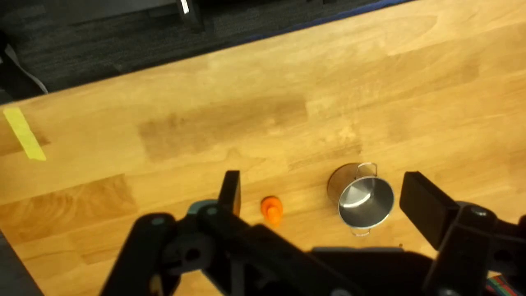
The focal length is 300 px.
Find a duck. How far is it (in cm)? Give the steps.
Position in the image: (272, 209)
Endpoints: (260, 211), (282, 211)
Size in the image = 282 - 260 = 22 px
Real size ≈ 3.9 cm
Depth = focal length · real size / size in the image = 300 · 3.9 / 22 = 53.2 cm
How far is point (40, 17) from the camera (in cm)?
112.5
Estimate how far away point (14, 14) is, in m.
1.114
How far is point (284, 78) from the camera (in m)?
0.477
